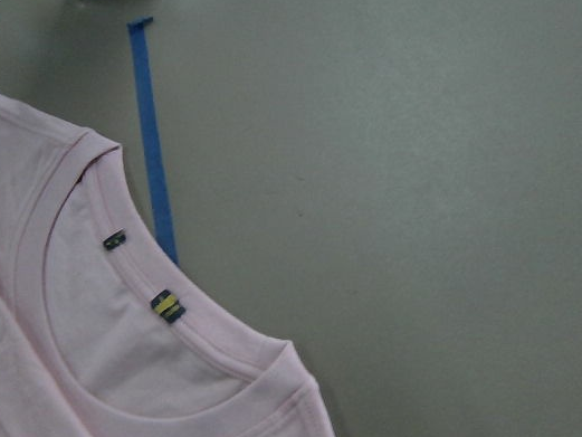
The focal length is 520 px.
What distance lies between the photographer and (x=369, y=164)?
28.0 centimetres

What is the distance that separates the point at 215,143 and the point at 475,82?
151 millimetres

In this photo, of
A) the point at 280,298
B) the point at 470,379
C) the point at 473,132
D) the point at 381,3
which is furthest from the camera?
the point at 381,3

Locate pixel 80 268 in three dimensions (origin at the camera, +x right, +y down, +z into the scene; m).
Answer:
(-0.113, 0.027, 0.276)

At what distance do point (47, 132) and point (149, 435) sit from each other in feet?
0.614

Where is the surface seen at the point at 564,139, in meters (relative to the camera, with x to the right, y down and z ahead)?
(0.145, -0.042, 0.274)

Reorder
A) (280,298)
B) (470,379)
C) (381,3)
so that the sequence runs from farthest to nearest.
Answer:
(381,3) > (280,298) > (470,379)

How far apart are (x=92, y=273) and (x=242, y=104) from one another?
0.417 ft

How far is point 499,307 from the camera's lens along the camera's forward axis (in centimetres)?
24.5

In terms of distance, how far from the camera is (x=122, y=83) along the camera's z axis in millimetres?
320

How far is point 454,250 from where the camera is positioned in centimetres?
25.7

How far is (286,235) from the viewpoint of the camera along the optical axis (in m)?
0.271

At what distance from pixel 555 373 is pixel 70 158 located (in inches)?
10.94

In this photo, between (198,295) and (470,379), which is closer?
(470,379)

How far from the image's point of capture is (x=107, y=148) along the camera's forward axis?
0.302 meters

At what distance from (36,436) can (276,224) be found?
6.13 inches

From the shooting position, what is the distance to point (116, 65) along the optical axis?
0.325 meters

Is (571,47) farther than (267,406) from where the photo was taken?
Yes

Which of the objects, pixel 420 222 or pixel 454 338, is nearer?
pixel 454 338

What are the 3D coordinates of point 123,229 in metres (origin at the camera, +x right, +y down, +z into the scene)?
(-0.091, 0.006, 0.282)

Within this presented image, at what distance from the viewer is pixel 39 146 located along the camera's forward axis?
30.7 cm

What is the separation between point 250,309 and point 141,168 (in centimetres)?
10.6

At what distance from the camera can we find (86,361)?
256 millimetres
